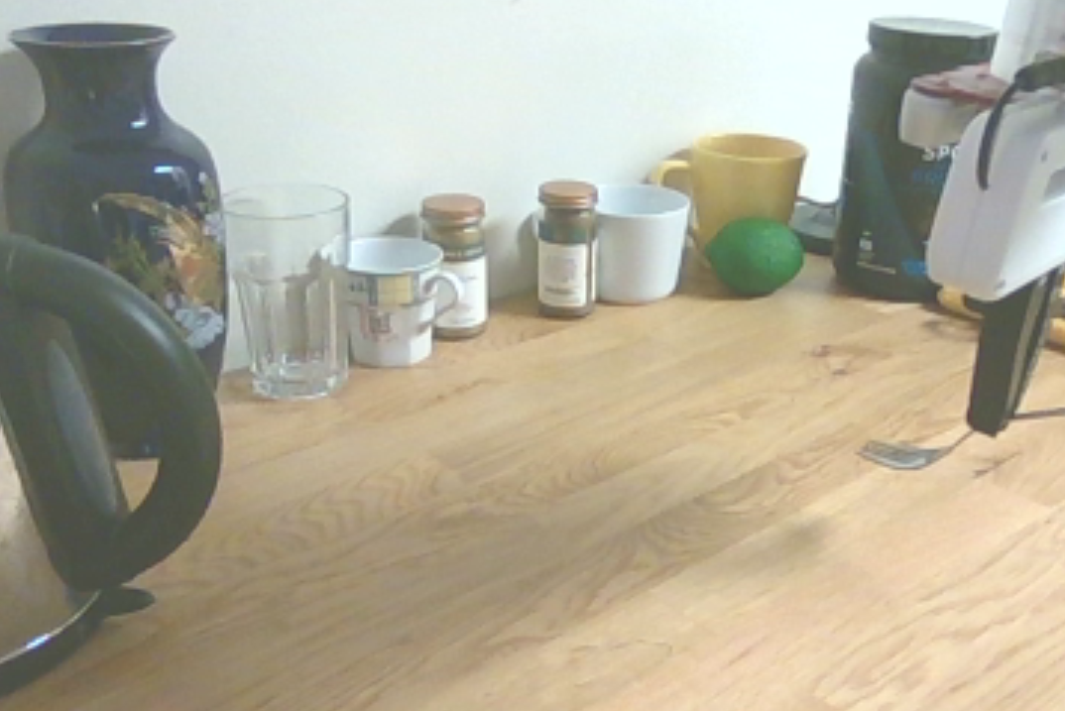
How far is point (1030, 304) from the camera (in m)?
0.566
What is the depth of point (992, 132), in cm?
47.1
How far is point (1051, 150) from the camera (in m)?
0.485
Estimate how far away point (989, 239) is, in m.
0.487
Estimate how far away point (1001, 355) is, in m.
0.589
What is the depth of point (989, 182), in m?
0.483
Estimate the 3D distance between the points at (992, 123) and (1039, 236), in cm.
6.9
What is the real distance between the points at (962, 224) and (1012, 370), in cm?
12.4
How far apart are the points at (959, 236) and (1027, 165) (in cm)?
4.0
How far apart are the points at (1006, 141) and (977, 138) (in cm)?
1.3
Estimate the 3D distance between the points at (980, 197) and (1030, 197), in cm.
2.1
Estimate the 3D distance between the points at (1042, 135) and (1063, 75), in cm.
4.5
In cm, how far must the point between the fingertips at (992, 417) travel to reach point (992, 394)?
2.1
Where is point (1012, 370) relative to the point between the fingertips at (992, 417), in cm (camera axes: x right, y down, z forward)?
0.2, -2.5, -3.0
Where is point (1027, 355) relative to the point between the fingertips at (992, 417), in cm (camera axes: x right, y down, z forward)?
1.0, -3.3, -2.8
